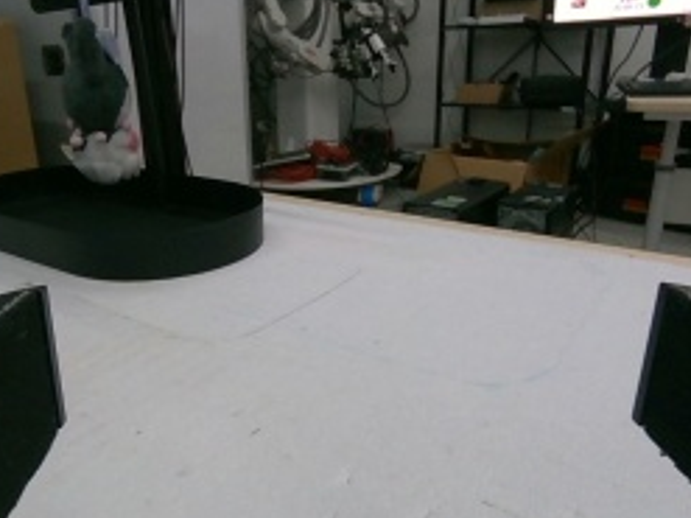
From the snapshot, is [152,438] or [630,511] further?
[152,438]

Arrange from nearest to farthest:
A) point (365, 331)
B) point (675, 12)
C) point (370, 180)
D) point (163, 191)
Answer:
1. point (365, 331)
2. point (163, 191)
3. point (675, 12)
4. point (370, 180)

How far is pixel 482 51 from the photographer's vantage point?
10.816 ft

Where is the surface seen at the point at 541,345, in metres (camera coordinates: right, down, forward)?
(0.090, 0.041, 0.291)

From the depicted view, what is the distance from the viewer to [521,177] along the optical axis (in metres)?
2.501

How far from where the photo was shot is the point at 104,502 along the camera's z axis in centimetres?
18.5

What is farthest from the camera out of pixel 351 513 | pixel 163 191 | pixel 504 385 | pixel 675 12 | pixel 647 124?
pixel 647 124

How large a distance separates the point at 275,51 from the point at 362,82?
2.524 feet

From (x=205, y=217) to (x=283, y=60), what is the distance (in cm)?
268.9

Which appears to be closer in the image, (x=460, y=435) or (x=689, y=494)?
(x=689, y=494)

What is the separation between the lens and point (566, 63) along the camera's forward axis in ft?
10.103

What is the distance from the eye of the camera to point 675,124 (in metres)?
1.603

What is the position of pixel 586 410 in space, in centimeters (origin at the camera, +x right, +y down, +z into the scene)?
(9.1, 5.8, 24.0)

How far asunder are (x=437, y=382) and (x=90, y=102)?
0.357 meters

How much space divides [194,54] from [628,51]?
1.930m

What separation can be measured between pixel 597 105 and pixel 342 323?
9.674 ft

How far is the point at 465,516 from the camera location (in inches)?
7.26

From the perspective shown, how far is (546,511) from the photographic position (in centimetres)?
18.8

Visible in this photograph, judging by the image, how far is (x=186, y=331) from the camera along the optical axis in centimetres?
30.2

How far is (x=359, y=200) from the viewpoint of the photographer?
320.2 cm

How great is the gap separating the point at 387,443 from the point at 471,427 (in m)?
0.034

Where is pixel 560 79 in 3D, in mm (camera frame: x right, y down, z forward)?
(952, -798, 2865)

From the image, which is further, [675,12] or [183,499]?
[675,12]
